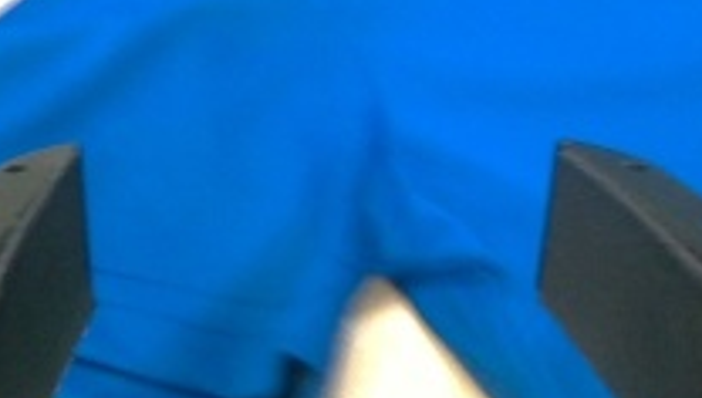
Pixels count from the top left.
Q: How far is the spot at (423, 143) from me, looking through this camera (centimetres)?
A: 17.7
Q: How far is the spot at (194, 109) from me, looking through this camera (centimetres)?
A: 16.9
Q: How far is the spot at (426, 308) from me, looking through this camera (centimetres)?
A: 15.7
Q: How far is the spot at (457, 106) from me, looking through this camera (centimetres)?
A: 18.5
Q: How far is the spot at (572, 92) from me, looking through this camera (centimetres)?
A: 19.5
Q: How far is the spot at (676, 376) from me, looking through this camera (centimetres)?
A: 8.0
